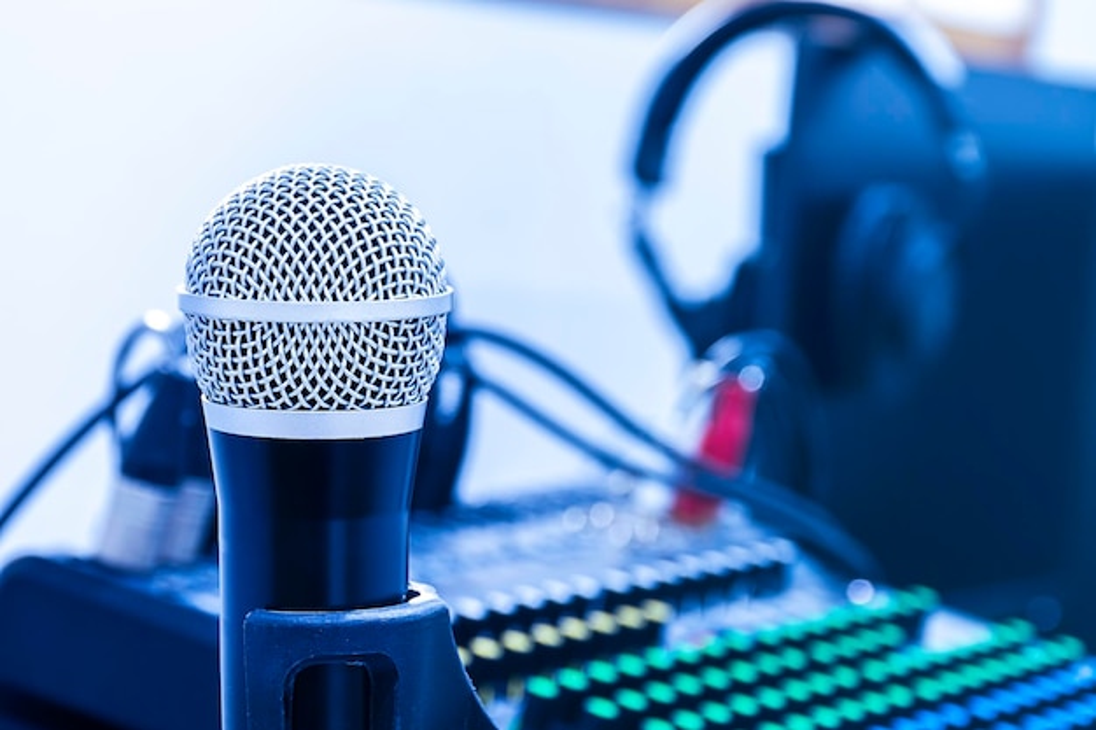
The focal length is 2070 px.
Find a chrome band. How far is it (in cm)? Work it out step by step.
Pixel: (316, 308)
Opposite edges: (179, 305), (452, 305)
Apparent span = 452 - 179 = 273 px
Physical span: about 5.3 cm
Distance = focal length * physical span / apparent span = 2070 * 5.3 / 273 = 40.2 cm
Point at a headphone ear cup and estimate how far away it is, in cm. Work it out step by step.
Pixel: (888, 286)
Opposite edges: (876, 380), (902, 186)
Apparent span = sqrt((902 - 876)^2 + (380 - 186)^2) = 196 px
Physical span: about 8.2 cm
Distance = focal length * physical span / apparent span = 2070 * 8.2 / 196 = 86.6 cm
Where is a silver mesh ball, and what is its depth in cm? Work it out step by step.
Pixel: (316, 268)
Opposite edges: (203, 224), (436, 368)
Apparent span = sqrt((436 - 203)^2 + (368 - 224)^2) = 274 px
Physical span: about 5.3 cm
Distance = focal length * physical span / apparent span = 2070 * 5.3 / 274 = 40.0 cm
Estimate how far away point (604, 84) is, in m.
1.00
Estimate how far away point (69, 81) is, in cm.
72.9
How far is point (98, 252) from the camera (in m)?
0.76
